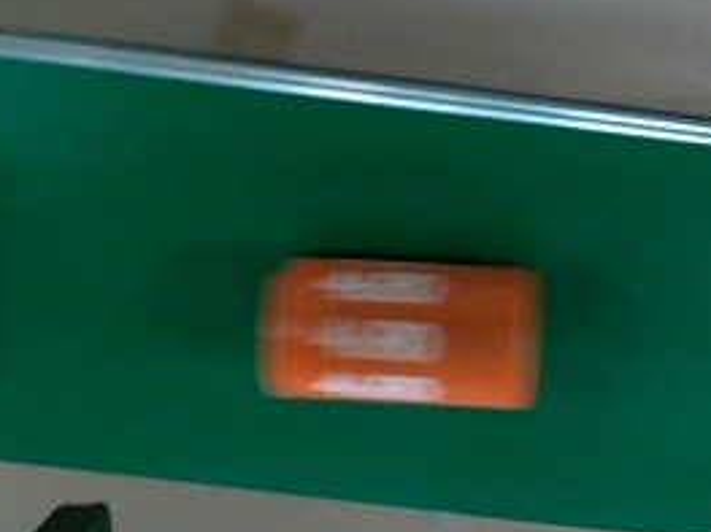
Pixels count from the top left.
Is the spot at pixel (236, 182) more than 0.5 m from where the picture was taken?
No
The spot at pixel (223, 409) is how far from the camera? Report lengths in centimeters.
Approx. 38.0 cm
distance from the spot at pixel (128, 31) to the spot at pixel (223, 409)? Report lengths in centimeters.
Approx. 14.7 cm
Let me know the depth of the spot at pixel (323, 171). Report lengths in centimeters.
Approx. 34.4 cm
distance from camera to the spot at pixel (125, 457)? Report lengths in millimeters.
Approx. 392 mm
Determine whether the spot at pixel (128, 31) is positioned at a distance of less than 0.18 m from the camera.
No
